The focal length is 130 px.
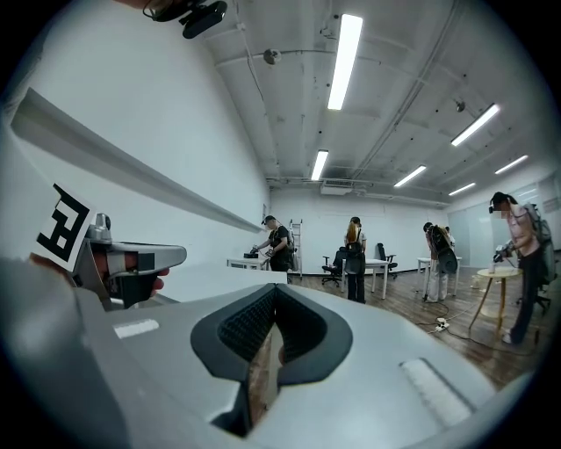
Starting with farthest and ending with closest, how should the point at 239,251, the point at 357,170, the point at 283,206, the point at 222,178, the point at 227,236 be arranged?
1. the point at 283,206
2. the point at 357,170
3. the point at 239,251
4. the point at 227,236
5. the point at 222,178

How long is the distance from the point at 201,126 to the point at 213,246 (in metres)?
1.433

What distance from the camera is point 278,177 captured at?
3.681 metres

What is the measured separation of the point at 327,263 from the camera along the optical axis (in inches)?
137.33

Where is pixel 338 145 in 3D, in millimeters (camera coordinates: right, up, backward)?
(1339, 1813, -2641)

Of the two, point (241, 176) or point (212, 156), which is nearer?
point (212, 156)

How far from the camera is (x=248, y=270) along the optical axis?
54.04 inches

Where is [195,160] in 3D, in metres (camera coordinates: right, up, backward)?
(-0.814, 0.613, -1.061)

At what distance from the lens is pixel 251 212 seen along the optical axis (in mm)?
2691

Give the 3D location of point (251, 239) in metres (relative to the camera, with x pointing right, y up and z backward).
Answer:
(-0.698, -0.361, -3.137)

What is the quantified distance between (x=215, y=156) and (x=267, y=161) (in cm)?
202.7

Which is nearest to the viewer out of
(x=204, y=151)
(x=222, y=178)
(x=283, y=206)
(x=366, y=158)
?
(x=204, y=151)

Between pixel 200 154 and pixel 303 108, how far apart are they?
73.92 inches

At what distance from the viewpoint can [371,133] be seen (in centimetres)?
213.7

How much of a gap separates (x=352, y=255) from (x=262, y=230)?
8.589 feet

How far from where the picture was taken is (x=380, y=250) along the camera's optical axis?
12.407 feet

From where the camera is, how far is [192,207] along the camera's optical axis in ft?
4.072

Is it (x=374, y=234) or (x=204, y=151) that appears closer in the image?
(x=204, y=151)

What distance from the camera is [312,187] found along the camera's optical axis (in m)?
4.432

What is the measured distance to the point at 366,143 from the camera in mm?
2440

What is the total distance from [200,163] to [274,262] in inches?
69.70

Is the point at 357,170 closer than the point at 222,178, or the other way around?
the point at 222,178

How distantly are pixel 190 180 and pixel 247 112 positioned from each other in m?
1.719
